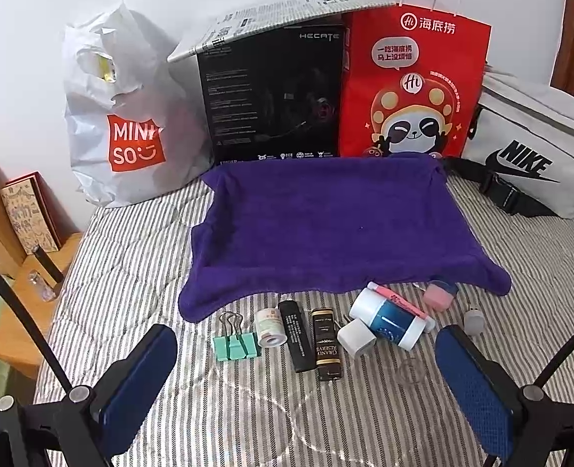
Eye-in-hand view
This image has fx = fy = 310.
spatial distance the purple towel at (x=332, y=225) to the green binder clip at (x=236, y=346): 20.3 cm.
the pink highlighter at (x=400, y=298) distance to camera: 31.7 cm.
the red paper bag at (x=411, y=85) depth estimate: 40.3 cm.
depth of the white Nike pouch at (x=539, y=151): 37.5 cm.
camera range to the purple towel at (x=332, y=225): 40.8 cm.
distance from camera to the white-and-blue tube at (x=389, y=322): 27.9 cm.
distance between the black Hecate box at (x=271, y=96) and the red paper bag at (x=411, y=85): 21.4 cm.
